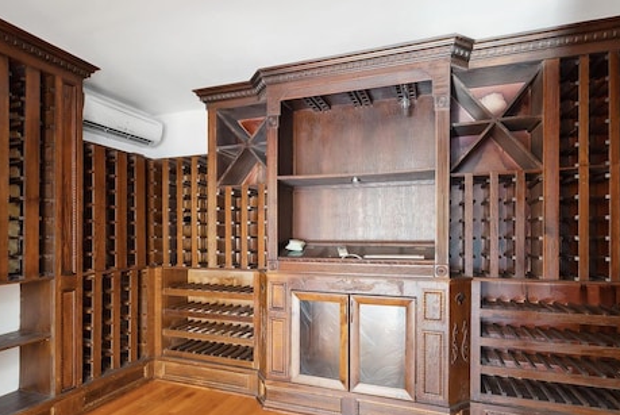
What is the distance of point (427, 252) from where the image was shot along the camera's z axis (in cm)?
265

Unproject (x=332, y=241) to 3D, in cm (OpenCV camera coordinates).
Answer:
(19, 29, 302)

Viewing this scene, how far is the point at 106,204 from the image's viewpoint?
9.64ft

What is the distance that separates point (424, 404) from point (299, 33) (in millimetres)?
2509

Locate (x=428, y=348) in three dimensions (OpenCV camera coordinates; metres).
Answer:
(0.76, 0.91, 2.31)

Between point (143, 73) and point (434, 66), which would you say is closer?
point (434, 66)

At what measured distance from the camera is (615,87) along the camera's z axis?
229 cm

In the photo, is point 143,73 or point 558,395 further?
point 143,73

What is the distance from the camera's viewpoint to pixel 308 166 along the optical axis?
123 inches

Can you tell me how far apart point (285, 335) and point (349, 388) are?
57cm

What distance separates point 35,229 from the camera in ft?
7.91

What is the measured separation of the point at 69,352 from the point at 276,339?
1448 millimetres

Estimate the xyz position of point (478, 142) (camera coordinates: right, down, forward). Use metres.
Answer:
(1.12, -0.42, 2.50)

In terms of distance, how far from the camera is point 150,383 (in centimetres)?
310

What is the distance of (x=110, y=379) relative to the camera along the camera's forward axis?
2.76 m

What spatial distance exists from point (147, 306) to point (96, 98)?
1.83 meters

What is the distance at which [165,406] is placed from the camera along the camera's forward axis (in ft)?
8.75

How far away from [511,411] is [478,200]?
1.41 metres

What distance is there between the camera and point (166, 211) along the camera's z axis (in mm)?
3348

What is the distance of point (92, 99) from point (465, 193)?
9.93ft

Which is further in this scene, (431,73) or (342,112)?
(342,112)
